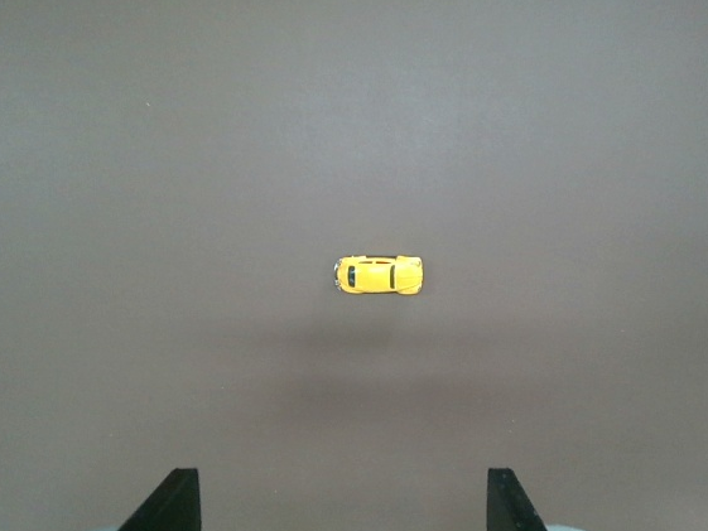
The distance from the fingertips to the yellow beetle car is 17.4 in.
